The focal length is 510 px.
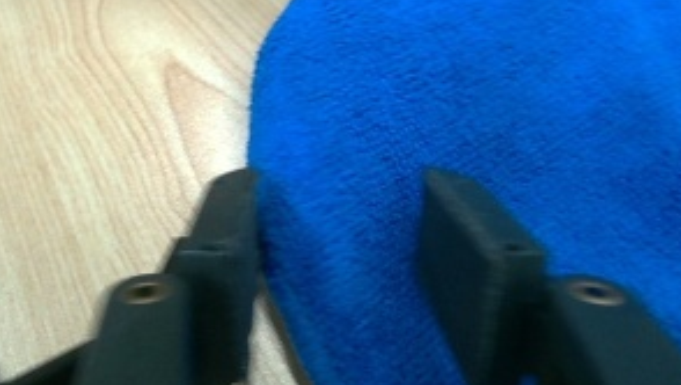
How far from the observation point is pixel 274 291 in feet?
0.304

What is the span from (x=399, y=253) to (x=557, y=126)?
0.052m

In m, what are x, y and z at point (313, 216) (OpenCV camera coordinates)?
(-0.005, 0.005, 0.098)

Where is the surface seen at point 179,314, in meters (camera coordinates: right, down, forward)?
(-0.020, 0.015, 0.061)

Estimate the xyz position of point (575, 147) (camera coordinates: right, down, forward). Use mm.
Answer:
(52, -10, 117)

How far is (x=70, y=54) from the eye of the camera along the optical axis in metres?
0.139

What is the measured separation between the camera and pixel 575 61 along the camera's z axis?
0.430 feet

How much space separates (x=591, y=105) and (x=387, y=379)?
0.081 meters

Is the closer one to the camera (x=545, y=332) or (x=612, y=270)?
(x=545, y=332)

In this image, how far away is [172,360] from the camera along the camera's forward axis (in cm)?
5.4

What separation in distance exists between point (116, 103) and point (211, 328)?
0.088 meters

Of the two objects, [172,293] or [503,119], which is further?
[503,119]

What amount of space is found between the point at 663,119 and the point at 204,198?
0.104 metres

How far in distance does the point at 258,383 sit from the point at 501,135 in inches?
2.97

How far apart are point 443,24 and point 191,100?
0.071m

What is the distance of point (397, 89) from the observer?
0.119 meters

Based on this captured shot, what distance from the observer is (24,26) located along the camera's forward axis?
0.143m

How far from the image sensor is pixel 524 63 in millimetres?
129

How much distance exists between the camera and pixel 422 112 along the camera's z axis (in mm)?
117

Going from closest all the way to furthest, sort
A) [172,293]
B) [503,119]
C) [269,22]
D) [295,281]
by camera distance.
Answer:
[172,293] < [295,281] < [503,119] < [269,22]

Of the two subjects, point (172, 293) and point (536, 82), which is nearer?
point (172, 293)

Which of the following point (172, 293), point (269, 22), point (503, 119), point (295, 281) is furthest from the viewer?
point (269, 22)

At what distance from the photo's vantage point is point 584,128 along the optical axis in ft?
0.391
